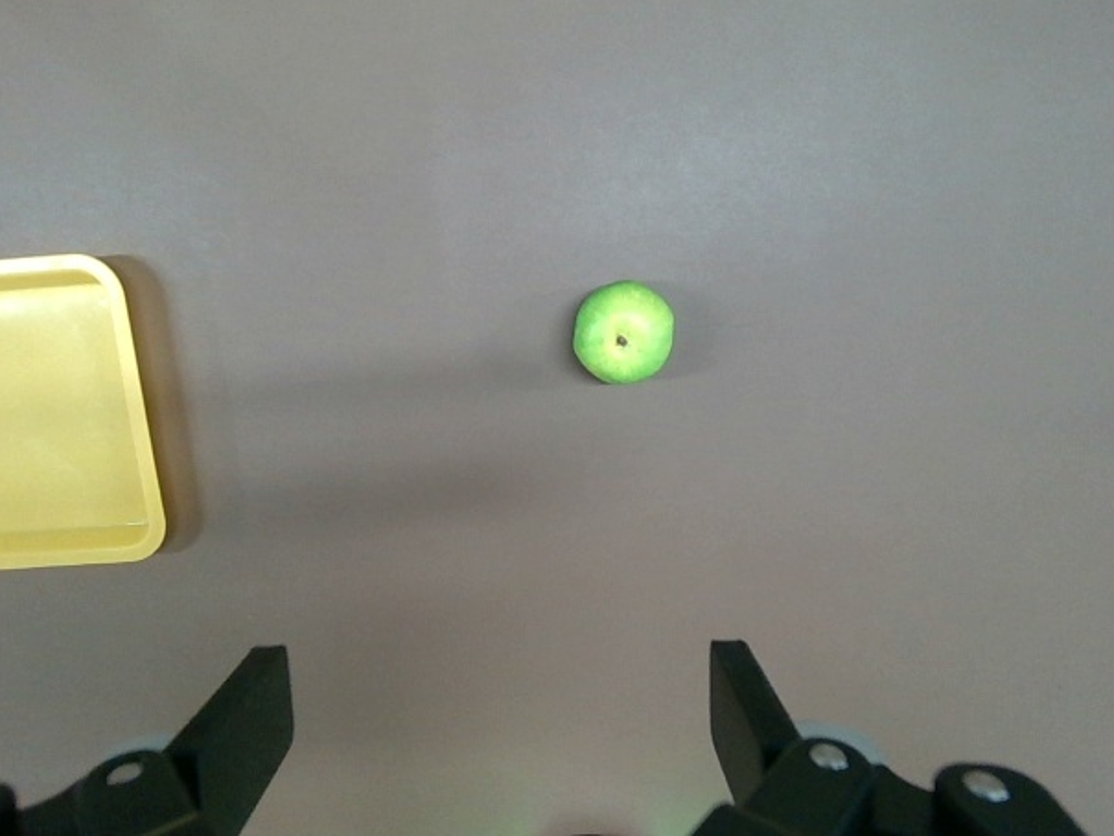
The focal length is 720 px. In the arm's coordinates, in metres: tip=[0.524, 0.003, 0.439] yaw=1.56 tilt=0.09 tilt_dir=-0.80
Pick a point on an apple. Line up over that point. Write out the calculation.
Apple: pixel (623, 339)
Where the gripper would land: (561, 375)
Error right in the image ≈ 0.048 m
Error up in the image ≈ 0.036 m
Image right, in the arm's axes = (cos(yaw), sin(yaw)) = (cos(1.56), sin(1.56)) = (0.011, 1.000)
Image up, in the arm's axes = (-sin(yaw), cos(yaw)) = (-1.000, 0.011)
Move = error right · image right + error up · image up = 0.048 · (0.011, 1.000) + 0.036 · (-1.000, 0.011) = (-0.035, 0.048) m
Target = tip + move = (0.524, 0.003) + (-0.035, 0.048) = (0.489, 0.051) m
Distance to move = √((-0.035)² + 0.048²) = 0.059 m
Lined up before the move (within 0.02 m)? 0.059 ≥ 0.02, so no
